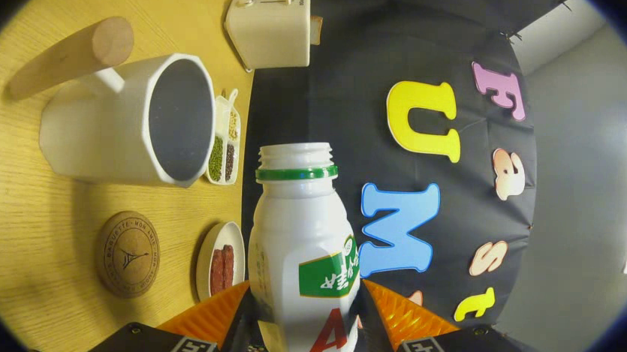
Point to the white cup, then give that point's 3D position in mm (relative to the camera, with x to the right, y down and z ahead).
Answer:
(133, 121), at (-86, -31, 92)

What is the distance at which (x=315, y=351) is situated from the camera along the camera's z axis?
98mm

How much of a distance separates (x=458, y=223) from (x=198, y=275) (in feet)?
2.995

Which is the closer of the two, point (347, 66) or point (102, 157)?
point (102, 157)

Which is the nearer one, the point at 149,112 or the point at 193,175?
the point at 149,112

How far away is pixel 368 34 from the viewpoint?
87.7cm

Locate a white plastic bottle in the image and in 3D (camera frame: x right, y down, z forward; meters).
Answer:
(302, 245), at (-0.005, 0.033, 0.097)

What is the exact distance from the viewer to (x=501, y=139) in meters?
0.894

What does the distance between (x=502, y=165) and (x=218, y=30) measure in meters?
1.203

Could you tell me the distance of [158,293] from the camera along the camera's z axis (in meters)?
0.222

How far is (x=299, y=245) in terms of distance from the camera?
9.7 centimetres

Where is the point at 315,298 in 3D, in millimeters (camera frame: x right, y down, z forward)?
(1, 63, 98)

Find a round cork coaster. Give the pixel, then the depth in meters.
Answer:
[128, 254], 0.182 meters

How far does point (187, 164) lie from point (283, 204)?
0.309 ft

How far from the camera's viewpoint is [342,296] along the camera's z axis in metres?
0.100

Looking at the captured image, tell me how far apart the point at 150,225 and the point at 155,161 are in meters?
0.186

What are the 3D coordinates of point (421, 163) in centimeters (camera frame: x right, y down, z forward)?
(39.5, -5.7, 84.2)

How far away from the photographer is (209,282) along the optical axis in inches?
12.17

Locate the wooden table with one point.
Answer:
(50, 208)

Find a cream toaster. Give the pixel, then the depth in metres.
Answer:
(269, 29), 0.479 metres

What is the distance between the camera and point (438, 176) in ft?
2.768

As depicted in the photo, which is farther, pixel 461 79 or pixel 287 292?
pixel 461 79
